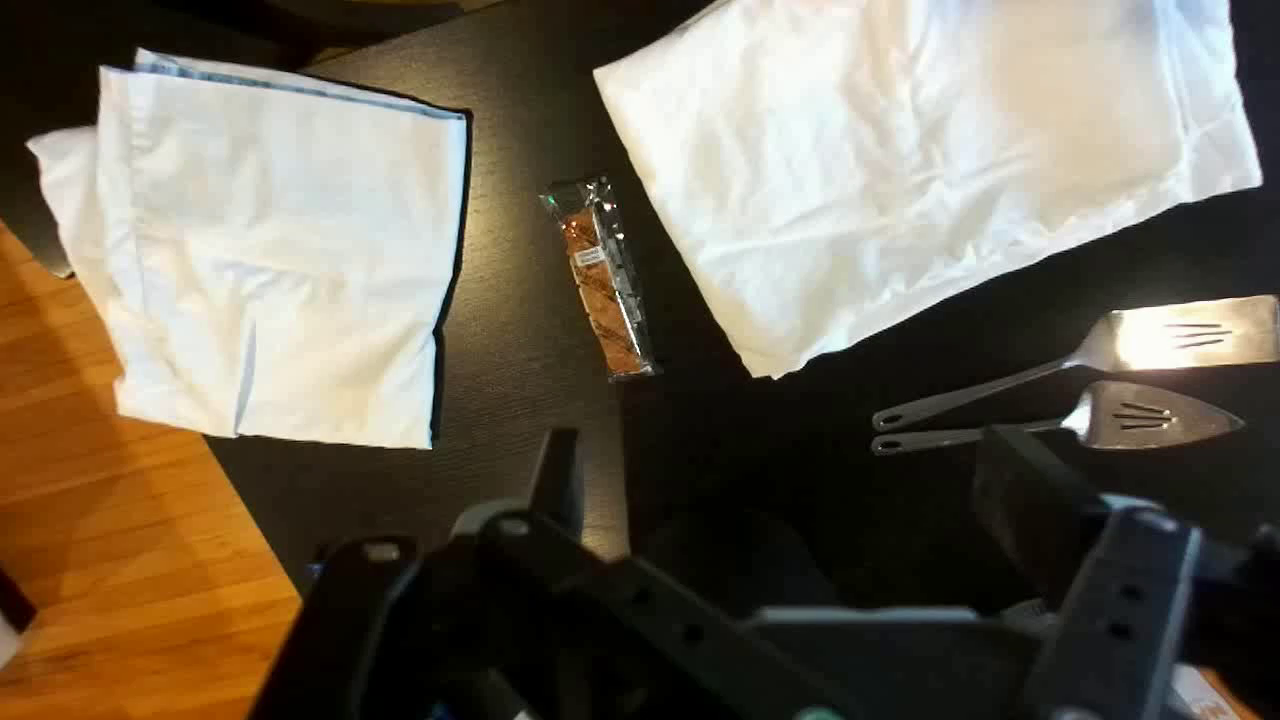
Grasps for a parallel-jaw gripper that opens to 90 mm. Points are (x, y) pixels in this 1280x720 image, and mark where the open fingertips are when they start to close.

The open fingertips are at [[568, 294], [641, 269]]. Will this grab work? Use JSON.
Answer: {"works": true}

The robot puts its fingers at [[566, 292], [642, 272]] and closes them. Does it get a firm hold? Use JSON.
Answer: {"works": true}

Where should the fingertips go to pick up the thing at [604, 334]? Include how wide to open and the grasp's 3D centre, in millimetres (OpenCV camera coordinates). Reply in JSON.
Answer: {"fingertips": [[575, 309], [646, 284]], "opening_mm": 59, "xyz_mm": [-26, -53, 561]}

